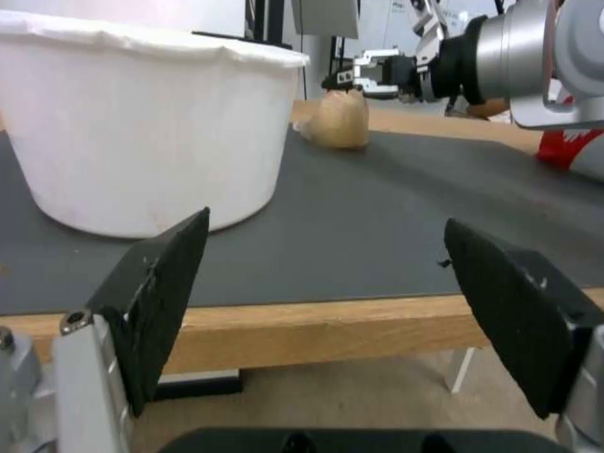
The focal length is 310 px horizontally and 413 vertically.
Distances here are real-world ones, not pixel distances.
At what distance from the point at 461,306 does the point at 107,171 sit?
0.841ft

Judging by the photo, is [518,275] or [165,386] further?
[165,386]

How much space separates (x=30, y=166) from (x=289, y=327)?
0.197 m

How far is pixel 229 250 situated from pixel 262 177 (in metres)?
0.052

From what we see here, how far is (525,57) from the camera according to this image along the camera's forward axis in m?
0.305

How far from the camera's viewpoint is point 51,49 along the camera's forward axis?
16.1 centimetres

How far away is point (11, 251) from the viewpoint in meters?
0.204

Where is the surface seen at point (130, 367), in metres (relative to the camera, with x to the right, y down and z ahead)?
(-0.044, 0.027, 0.078)

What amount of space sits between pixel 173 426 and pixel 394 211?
3.226ft

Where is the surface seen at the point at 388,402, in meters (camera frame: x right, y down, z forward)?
(0.325, 0.498, 1.150)

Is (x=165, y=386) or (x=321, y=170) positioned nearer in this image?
(x=321, y=170)

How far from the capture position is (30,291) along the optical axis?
0.592 ft

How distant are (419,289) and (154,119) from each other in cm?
20.0

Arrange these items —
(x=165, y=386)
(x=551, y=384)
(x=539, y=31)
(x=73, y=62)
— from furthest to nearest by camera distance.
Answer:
(x=165, y=386)
(x=539, y=31)
(x=73, y=62)
(x=551, y=384)

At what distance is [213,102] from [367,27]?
2879 millimetres

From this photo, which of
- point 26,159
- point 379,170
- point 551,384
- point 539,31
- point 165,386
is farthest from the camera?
point 165,386

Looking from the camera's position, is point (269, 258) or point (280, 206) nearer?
point (269, 258)

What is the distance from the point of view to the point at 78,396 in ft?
0.198

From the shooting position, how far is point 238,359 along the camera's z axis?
19.9 centimetres

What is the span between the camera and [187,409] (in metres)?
1.036

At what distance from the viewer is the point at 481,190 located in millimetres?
399

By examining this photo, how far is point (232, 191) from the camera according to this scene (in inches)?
9.09

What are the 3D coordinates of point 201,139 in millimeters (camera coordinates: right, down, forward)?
(-64, -42, 198)
